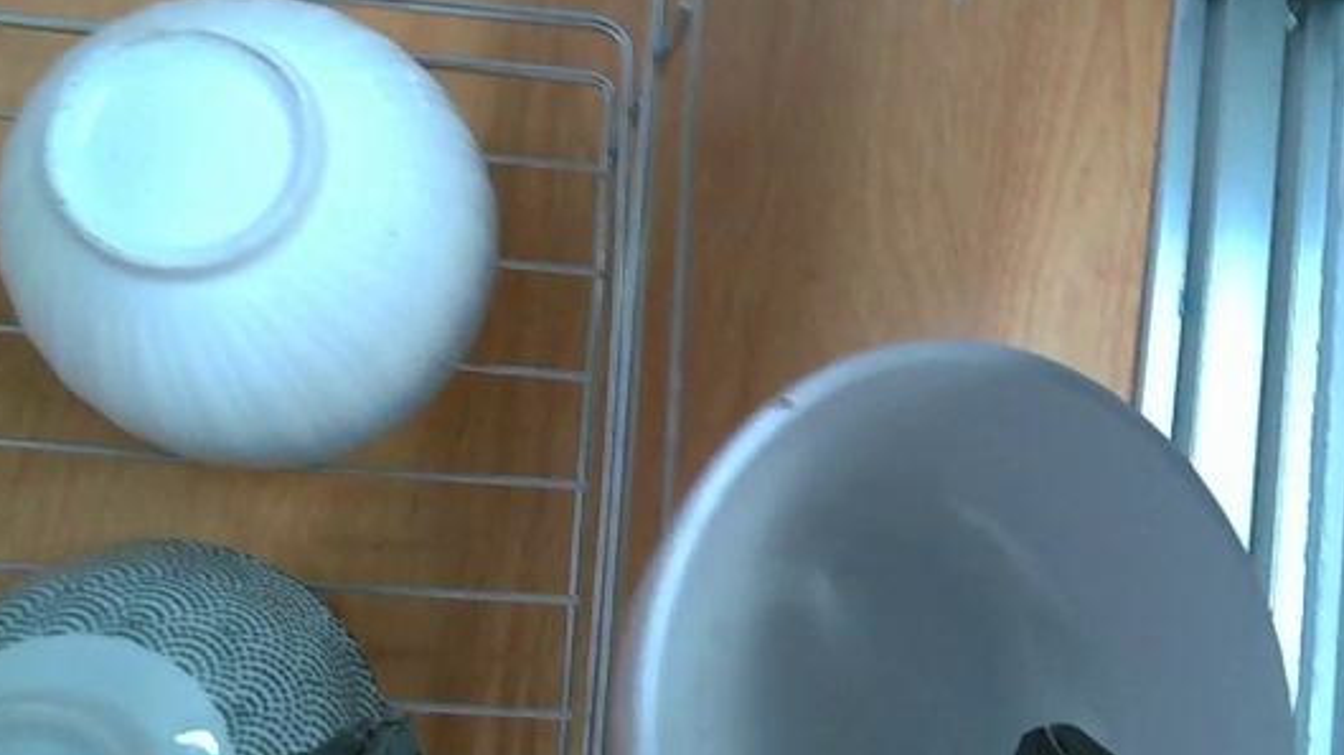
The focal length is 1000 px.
Prompt: If the camera were level and pointing due north, would the dish rack seen at (468, 545) be toward the west or east?
Response: west

Prompt: Suppose another picture is butted against this photo's right edge. Is the dish rack seen at (468, 545) nearer that shared border than the opposite edge?
Response: no

